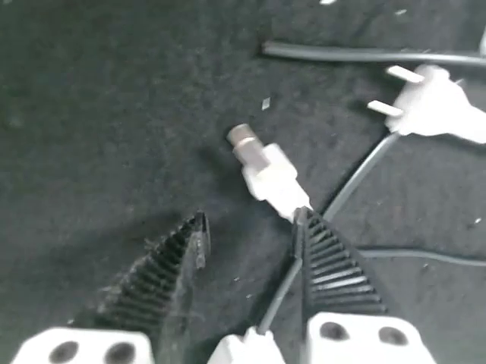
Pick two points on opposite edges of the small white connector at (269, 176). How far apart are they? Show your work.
Physical size: about 3.8 cm
Edge pixels: (236, 126), (293, 211)
Size in pixels = sqrt((293 - 236)^2 + (211 - 126)^2) = 102 px
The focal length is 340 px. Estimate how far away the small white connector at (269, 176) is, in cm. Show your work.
Depth = focal length * physical size / size in pixels = 340 * 3.8 / 102 = 12.7 cm
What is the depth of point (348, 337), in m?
0.07
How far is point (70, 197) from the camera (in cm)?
11.3
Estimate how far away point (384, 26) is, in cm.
12.2
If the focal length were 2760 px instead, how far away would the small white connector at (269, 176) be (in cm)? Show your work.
Depth = focal length * physical size / size in pixels = 2760 * 3.8 / 102 = 102.8 cm
